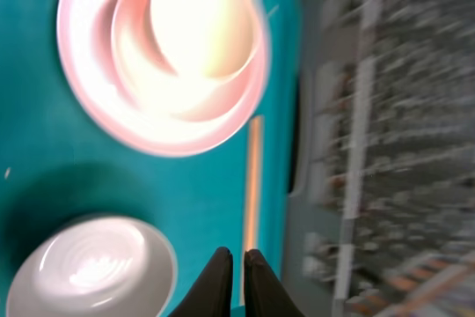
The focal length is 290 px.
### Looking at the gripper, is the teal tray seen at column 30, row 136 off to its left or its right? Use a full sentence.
The teal tray seen at column 30, row 136 is positioned to the gripper's left.

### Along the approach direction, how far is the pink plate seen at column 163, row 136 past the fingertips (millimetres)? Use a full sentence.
Only counting the approach direction, the pink plate seen at column 163, row 136 is forward of the fingertip plane by 172 mm.

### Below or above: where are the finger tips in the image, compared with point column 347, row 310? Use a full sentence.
The finger tips appear above point column 347, row 310 in the image.

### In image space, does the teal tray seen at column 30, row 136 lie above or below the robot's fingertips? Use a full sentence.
In the shot, the teal tray seen at column 30, row 136 is above the robot's fingertips.

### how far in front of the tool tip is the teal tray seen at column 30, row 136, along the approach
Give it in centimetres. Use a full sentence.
The forward offset of the teal tray seen at column 30, row 136 from the gripper's fingertips along the gripper's axis is 13.3 cm.

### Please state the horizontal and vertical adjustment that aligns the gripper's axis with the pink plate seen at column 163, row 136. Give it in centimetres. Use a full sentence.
The sideways and vertical offset from the gripper's axis to the pink plate seen at column 163, row 136 is 6.9 cm left and 2.3 cm down.

